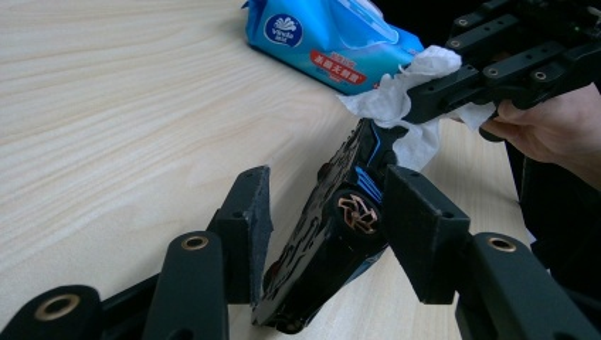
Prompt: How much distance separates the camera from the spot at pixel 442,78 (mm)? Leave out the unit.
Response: 158

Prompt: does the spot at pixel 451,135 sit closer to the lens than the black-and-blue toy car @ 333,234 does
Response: no

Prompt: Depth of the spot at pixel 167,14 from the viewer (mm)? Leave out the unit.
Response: 282

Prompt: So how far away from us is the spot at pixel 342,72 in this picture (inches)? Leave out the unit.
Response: 11.8

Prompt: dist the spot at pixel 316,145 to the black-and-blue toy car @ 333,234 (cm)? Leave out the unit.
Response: 16.4

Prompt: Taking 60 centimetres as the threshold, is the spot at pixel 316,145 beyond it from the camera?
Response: no

